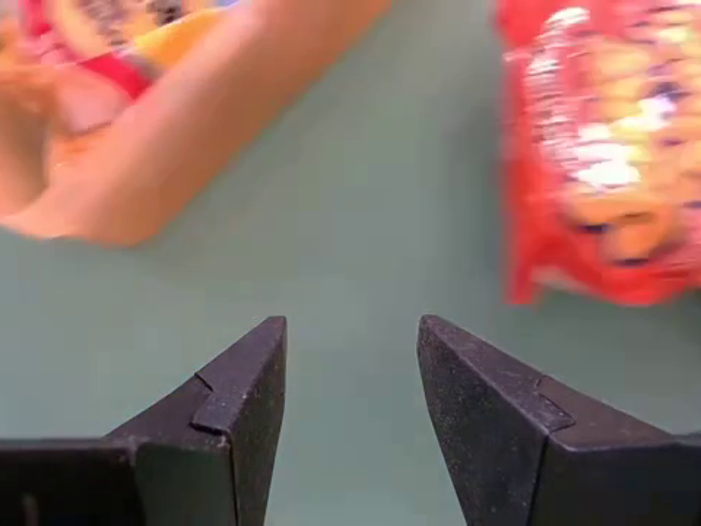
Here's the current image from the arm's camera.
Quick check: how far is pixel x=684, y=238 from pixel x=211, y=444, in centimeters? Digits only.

13.6

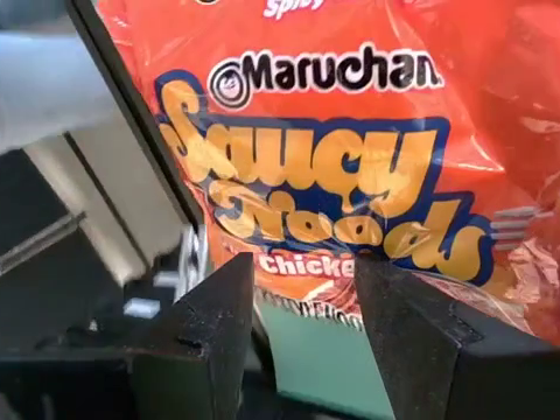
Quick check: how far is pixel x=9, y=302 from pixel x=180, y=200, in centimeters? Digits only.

239.3

